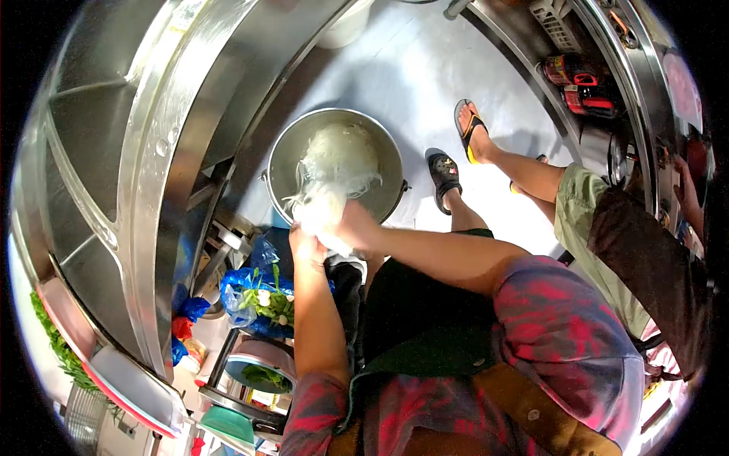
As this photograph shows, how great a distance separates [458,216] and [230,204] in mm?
915

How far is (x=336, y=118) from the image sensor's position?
70.2 cm

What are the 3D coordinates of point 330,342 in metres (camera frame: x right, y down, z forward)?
(-0.063, 0.189, 0.366)

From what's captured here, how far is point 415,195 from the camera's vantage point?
0.92m

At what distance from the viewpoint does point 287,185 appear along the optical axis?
27.22 inches

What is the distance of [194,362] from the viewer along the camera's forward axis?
1.34 metres

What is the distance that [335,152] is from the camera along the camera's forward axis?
730mm

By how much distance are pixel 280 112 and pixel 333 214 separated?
709 mm

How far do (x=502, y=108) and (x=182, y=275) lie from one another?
123.9 centimetres

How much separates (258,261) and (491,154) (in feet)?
2.81

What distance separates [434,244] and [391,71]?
692mm

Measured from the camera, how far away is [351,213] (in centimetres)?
36.2

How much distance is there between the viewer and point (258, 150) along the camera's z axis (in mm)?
871

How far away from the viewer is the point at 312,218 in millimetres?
376

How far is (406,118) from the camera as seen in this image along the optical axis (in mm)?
777

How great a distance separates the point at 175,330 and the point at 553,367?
0.78 meters

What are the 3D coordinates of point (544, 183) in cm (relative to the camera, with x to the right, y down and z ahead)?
(46.9, -12.7, 47.7)

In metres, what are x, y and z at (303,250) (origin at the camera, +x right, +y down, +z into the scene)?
(-0.111, 0.031, 0.395)
